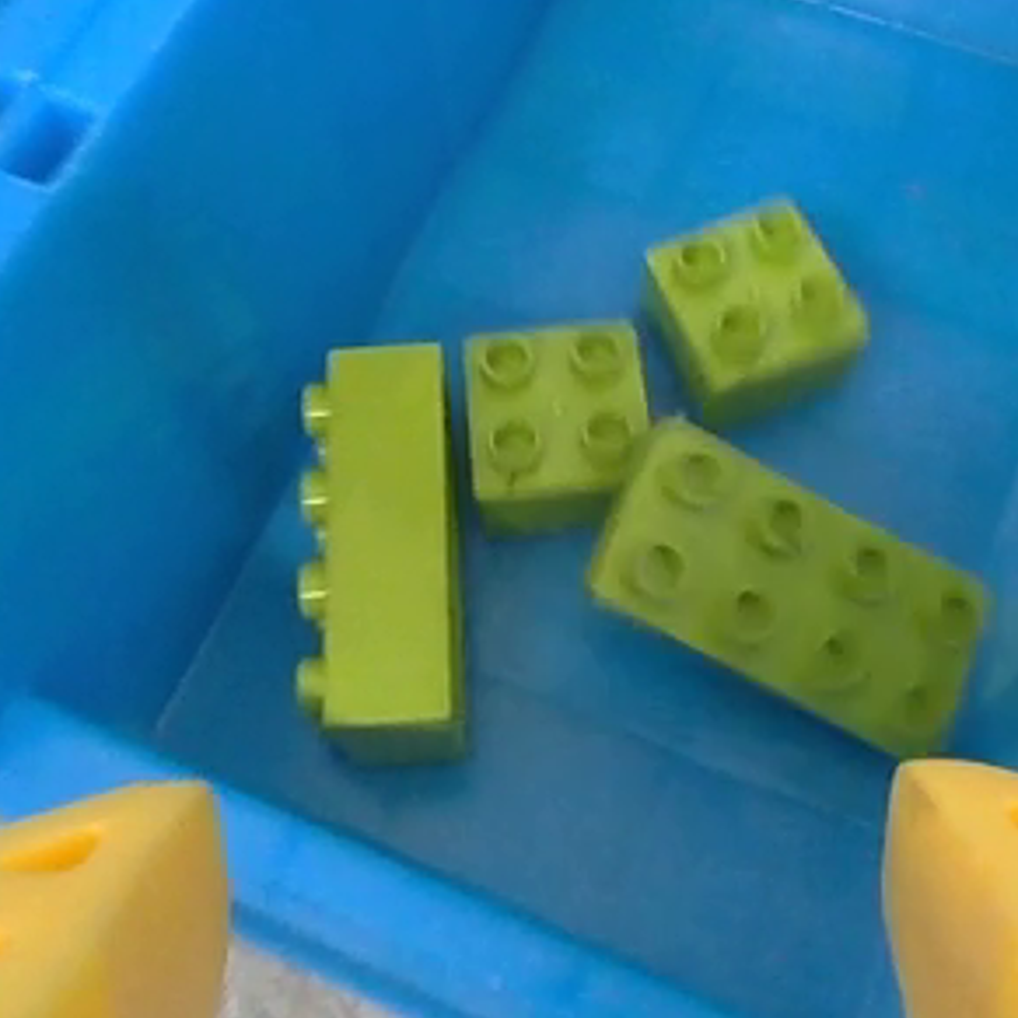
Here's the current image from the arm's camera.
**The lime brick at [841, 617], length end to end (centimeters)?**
6.2

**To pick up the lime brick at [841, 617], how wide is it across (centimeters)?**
3.1

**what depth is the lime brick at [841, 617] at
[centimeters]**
22.1

